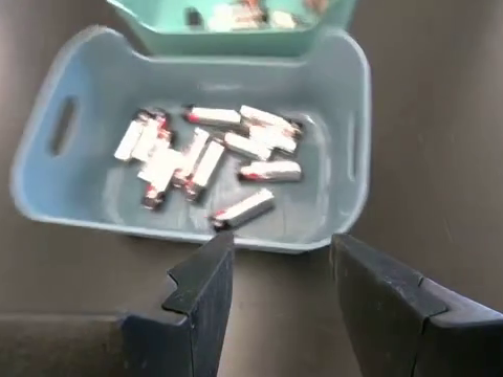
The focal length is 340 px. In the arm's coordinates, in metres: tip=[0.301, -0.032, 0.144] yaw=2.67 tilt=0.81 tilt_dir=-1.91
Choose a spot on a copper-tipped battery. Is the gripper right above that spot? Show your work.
Copper-tipped battery: pixel (197, 184)
Where the gripper would land: (296, 308)
Error right in the picture: about -0.072 m
Error up in the picture: about 0.092 m
Picture right, in the arm's axes = (cos(yaw), sin(yaw)) = (cos(2.67), sin(2.67)) = (-0.891, 0.454)
Picture up, in the arm's axes = (-sin(yaw), cos(yaw)) = (-0.454, -0.891)
Move = error right * picture right + error up * picture up = -0.072 * (-0.891, 0.454) + 0.092 * (-0.454, -0.891) = (0.022, -0.115) m
Goal = tip + move = (0.301, -0.032) + (0.022, -0.115) = (0.323, -0.147) m
Distance to move = sqrt(0.022^2 + (-0.115)^2) = 0.117 m
Lined up (within 0.02 m)? 0.117 >= 0.02, so no
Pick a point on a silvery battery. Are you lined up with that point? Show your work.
Silvery battery: pixel (226, 219)
Where the gripper would land: (296, 308)
Error right in the picture: about -0.051 m
Error up in the picture: about 0.066 m
Picture right, in the arm's axes = (cos(yaw), sin(yaw)) = (cos(2.67), sin(2.67)) = (-0.891, 0.454)
Picture up, in the arm's axes = (-sin(yaw), cos(yaw)) = (-0.454, -0.891)
Move = error right * picture right + error up * picture up = -0.051 * (-0.891, 0.454) + 0.066 * (-0.454, -0.891) = (0.015, -0.082) m
Goal = tip + move = (0.301, -0.032) + (0.015, -0.082) = (0.316, -0.114) m
Distance to move = sqrt(0.015^2 + (-0.082)^2) = 0.083 m
Lined up (within 0.02 m)? 0.083 >= 0.02, so no
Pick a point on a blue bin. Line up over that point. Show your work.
Blue bin: pixel (78, 189)
Where the gripper would land: (296, 308)
Error right in the picture: about -0.162 m
Error up in the picture: about 0.086 m
Picture right, in the arm's axes = (cos(yaw), sin(yaw)) = (cos(2.67), sin(2.67)) = (-0.891, 0.454)
Picture up, in the arm's axes = (-sin(yaw), cos(yaw)) = (-0.454, -0.891)
Move = error right * picture right + error up * picture up = -0.162 * (-0.891, 0.454) + 0.086 * (-0.454, -0.891) = (0.105, -0.150) m
Goal = tip + move = (0.301, -0.032) + (0.105, -0.150) = (0.406, -0.182) m
Distance to move = sqrt(0.105^2 + (-0.150)^2) = 0.183 m
Lined up already (within 0.02 m)? 0.183 >= 0.02, so no
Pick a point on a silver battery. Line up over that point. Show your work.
Silver battery: pixel (201, 135)
Where the gripper would land: (296, 308)
Error right in the picture: about -0.071 m
Error up in the picture: about 0.137 m
Picture right, in the arm's axes = (cos(yaw), sin(yaw)) = (cos(2.67), sin(2.67)) = (-0.891, 0.454)
Picture up, in the arm's axes = (-sin(yaw), cos(yaw)) = (-0.454, -0.891)
Move = error right * picture right + error up * picture up = -0.071 * (-0.891, 0.454) + 0.137 * (-0.454, -0.891) = (0.001, -0.154) m
Goal = tip + move = (0.301, -0.032) + (0.001, -0.154) = (0.302, -0.186) m
Distance to move = sqrt(0.001^2 + (-0.154)^2) = 0.154 m
Lined up already (within 0.02 m)? 0.154 >= 0.02, so no
